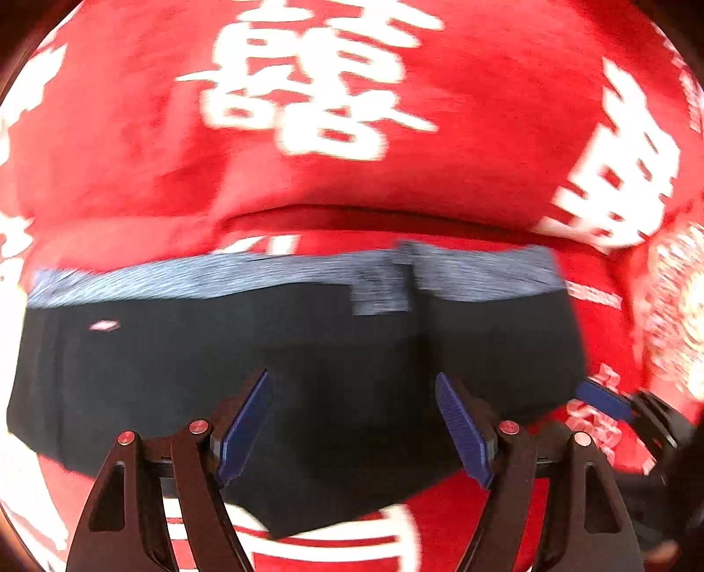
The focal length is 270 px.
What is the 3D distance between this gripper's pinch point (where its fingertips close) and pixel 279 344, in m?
0.083

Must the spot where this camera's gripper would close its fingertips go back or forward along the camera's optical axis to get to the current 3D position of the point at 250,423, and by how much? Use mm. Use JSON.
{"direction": "back", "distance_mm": 44}

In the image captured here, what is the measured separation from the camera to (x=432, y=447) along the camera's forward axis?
0.184m

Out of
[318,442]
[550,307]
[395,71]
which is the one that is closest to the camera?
[395,71]

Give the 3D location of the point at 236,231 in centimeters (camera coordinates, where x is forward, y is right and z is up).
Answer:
(24.7, -11.7, 6.7)

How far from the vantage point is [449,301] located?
0.759ft

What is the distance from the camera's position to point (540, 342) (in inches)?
9.31

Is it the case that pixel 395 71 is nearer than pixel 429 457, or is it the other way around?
pixel 395 71

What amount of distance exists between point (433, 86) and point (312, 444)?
25.4 centimetres

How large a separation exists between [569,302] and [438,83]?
0.293m

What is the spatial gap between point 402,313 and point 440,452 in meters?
0.118

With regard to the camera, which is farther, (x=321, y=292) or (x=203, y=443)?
(x=321, y=292)

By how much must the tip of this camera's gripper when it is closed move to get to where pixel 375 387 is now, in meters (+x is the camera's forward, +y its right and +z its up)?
(0.063, 0.015, -0.030)

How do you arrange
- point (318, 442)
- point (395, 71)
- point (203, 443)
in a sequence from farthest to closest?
point (318, 442) > point (395, 71) > point (203, 443)

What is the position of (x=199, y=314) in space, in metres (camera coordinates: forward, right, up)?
(0.191, -0.123, -0.012)

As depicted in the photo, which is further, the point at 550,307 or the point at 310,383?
the point at 550,307

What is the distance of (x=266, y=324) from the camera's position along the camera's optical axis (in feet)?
0.646

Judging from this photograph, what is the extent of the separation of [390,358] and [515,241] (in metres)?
0.227

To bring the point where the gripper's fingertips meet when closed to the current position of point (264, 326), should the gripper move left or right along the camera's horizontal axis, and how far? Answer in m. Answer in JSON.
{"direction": "left", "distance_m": 0.068}

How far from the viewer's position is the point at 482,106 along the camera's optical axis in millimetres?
140

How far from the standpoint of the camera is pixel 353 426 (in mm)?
180

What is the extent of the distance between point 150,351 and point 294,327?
0.123m

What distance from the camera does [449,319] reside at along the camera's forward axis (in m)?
0.225

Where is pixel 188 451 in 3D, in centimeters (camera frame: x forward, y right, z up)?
(5.9, -4.9, -4.4)

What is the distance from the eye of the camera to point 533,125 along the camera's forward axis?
5.90 inches

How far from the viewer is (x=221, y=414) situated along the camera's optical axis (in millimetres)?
80

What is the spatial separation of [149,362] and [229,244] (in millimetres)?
135
